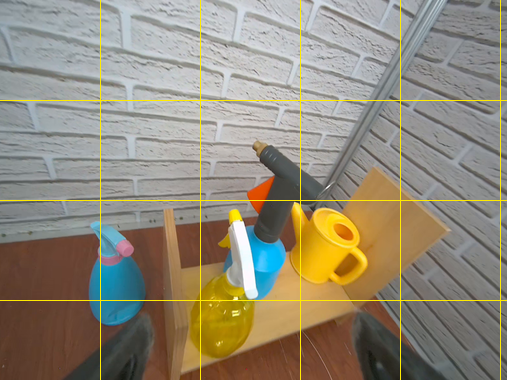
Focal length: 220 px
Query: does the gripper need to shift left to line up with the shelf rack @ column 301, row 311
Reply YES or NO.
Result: NO
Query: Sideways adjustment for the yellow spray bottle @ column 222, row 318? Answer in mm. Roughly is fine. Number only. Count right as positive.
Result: -39
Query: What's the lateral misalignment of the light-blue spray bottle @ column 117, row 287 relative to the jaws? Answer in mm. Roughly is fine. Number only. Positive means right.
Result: -207
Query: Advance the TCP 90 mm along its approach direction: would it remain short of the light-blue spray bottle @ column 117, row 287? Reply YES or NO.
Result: YES
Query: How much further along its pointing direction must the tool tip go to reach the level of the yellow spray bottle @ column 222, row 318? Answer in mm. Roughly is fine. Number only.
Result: 117
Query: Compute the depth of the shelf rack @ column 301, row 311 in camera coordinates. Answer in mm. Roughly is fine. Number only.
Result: 400
